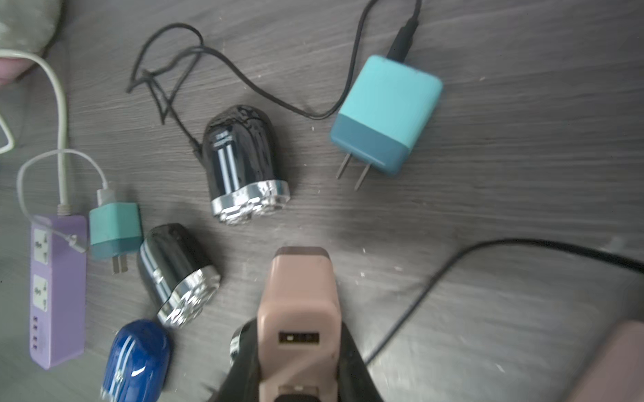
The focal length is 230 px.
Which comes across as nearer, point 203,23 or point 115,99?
point 203,23

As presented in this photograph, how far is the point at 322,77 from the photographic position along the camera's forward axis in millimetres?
155

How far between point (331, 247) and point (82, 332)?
334 millimetres

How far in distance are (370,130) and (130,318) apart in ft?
0.971

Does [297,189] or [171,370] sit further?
[171,370]

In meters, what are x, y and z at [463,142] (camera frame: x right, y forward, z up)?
(0.075, 0.127, 0.029)

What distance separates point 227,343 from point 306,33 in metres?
0.229

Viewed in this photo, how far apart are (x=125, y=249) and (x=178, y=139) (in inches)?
4.26

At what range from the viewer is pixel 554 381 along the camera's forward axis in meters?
0.116

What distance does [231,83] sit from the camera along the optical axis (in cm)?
18.2

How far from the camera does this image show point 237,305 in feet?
0.598

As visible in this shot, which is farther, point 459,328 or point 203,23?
point 203,23

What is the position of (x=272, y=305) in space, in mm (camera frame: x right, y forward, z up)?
(-15, 68, -29)

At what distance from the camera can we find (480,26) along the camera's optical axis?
0.407ft

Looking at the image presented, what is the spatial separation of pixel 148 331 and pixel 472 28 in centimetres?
31.3

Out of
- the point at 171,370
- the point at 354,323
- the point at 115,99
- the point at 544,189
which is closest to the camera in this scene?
the point at 544,189

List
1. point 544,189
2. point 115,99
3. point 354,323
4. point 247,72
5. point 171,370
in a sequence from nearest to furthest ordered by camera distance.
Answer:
point 544,189 → point 354,323 → point 247,72 → point 171,370 → point 115,99

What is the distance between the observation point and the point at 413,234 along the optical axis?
13.7cm

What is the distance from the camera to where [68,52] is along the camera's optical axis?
269 millimetres

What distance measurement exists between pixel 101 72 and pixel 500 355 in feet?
1.374

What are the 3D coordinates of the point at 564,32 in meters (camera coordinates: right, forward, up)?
(0.111, 0.113, 0.072)

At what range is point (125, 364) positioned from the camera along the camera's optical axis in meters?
0.185

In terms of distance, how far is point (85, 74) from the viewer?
0.844ft
